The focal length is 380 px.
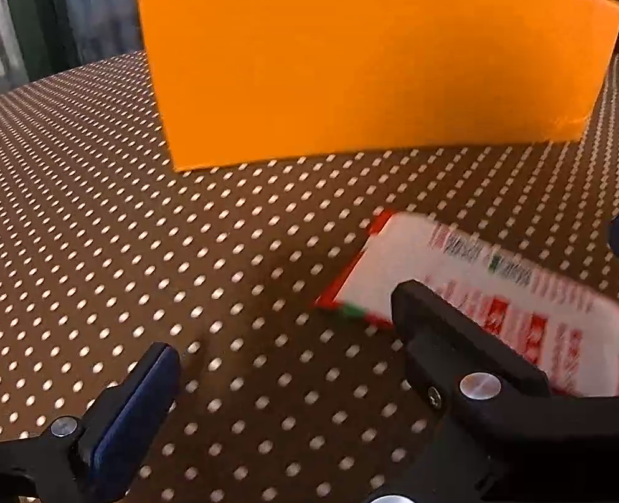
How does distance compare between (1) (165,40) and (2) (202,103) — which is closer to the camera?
(1) (165,40)

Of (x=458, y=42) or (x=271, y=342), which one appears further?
(x=458, y=42)

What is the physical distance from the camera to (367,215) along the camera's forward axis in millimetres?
186

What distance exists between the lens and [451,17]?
15.8 cm

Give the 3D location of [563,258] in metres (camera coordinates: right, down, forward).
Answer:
(0.127, 0.005, 0.160)

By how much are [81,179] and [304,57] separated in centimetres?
16.6

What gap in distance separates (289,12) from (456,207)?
0.422 feet

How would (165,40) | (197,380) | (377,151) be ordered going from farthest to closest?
1. (377,151)
2. (165,40)
3. (197,380)

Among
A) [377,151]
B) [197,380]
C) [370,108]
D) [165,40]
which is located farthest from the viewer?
[377,151]

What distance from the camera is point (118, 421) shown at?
0.074 metres

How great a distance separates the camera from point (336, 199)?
195mm

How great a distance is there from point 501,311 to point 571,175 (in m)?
0.144

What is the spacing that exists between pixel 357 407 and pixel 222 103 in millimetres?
158

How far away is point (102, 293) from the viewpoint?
0.521ft

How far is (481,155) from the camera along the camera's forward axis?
221 millimetres

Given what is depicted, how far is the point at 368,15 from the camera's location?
15.6 centimetres

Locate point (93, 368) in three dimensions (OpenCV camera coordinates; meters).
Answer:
(-0.089, 0.048, 0.133)

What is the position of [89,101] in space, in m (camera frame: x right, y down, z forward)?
(-0.222, -0.148, 0.315)

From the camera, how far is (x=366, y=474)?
10.6 centimetres

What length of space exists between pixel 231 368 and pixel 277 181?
0.360 ft

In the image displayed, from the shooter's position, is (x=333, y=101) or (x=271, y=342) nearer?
(x=271, y=342)

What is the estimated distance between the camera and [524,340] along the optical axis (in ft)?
0.407

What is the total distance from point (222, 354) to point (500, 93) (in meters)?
0.208
